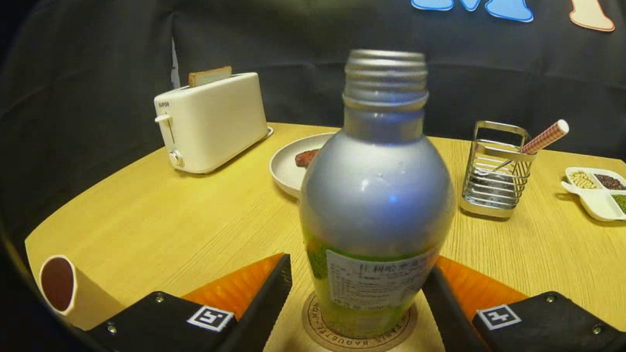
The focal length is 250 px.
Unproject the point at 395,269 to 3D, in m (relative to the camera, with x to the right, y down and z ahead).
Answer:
(0.028, 0.038, 0.080)

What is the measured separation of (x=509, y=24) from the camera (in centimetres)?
31.5

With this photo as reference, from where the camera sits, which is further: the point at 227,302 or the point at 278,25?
the point at 278,25

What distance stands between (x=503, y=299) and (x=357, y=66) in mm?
120

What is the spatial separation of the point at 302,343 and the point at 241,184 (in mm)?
287

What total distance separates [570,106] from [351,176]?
628 mm

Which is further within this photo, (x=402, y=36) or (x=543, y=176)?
(x=402, y=36)

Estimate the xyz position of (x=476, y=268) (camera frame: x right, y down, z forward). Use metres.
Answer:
(0.142, 0.102, 0.181)

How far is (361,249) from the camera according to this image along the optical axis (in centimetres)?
7.7

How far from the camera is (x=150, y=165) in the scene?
0.53 m

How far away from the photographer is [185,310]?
0.08 m

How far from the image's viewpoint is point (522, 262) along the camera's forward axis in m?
0.16

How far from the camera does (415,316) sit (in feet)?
0.50

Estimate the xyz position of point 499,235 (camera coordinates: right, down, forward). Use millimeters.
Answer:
(189, 76, 204)

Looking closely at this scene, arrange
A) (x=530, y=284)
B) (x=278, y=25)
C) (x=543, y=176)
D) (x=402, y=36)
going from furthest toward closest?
(x=278, y=25) → (x=402, y=36) → (x=543, y=176) → (x=530, y=284)

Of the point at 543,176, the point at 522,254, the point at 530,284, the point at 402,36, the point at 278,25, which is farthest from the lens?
the point at 278,25

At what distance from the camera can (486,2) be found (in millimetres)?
314

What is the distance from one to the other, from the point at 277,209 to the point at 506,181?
27.5cm

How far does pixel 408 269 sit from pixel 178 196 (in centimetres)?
39.5

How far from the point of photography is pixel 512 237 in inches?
7.65

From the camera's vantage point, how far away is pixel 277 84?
67.9 centimetres

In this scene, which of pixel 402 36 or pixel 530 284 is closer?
pixel 530 284

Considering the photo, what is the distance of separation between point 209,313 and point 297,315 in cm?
12.5
